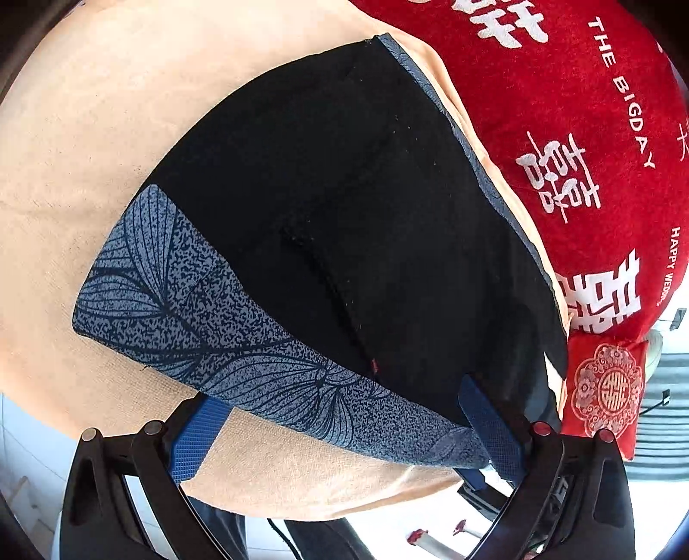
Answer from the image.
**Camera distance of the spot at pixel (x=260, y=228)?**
13.0cm

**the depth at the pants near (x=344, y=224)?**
16.2cm

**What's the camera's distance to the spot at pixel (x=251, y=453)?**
12.7cm

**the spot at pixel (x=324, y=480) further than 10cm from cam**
yes

